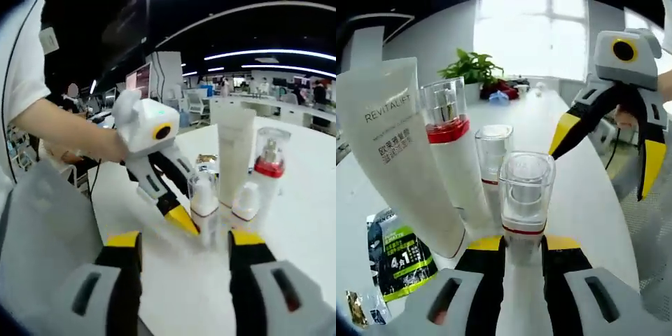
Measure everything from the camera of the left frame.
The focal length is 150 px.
### How far away from the viewer does pixel (71, 244) sit? In centimetres, please. Reply in plain English.
The z-distance from the camera to pixel (71, 244) is 18.5 centimetres.

### Let me know the depth of the big white tube marked REVITALIFT at (236, 150). In centimetres, please. Reply in plain English.
The big white tube marked REVITALIFT at (236, 150) is at a depth of 17.3 centimetres.

### Give me the difference in range between pixel (219, 239) and the small bottle at (203, 199), the first being farther. In centimetres, please. Reply in plain English.
The distance from the camera to pixel (219, 239) minus the distance to the small bottle at (203, 199) comes out to 5.4 centimetres.

